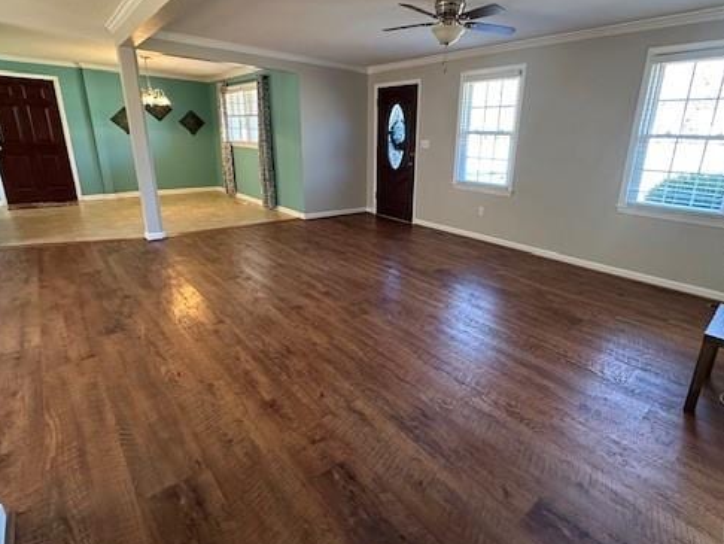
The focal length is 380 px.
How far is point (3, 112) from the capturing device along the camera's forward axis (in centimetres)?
684

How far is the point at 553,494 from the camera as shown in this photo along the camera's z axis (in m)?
1.51

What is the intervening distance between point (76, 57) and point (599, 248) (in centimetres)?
820

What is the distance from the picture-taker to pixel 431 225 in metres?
5.94

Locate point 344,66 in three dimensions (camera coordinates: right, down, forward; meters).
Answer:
(-0.24, -3.31, 5.98)

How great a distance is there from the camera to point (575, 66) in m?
3.74

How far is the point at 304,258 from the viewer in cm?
447

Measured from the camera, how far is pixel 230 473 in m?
1.69

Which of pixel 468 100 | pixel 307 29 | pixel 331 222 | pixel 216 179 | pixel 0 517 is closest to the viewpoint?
pixel 0 517

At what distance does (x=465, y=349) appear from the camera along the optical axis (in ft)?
8.39

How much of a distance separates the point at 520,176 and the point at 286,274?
3.04 meters

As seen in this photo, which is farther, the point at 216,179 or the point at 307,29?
the point at 216,179

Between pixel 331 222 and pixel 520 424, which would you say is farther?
pixel 331 222

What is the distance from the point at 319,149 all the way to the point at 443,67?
2.30 m

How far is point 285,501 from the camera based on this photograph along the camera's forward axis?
5.09 ft

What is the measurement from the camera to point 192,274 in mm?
3989

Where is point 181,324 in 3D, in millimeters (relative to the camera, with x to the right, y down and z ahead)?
(-1303, 371, 2973)

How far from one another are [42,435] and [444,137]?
202 inches

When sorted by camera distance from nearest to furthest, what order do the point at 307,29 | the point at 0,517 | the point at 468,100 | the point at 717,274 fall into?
the point at 0,517, the point at 717,274, the point at 307,29, the point at 468,100

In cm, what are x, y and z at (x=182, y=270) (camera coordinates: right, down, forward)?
(-180, -3, 412)

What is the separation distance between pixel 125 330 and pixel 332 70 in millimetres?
4880

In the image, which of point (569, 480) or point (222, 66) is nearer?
point (569, 480)

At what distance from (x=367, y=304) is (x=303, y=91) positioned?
4.04 meters
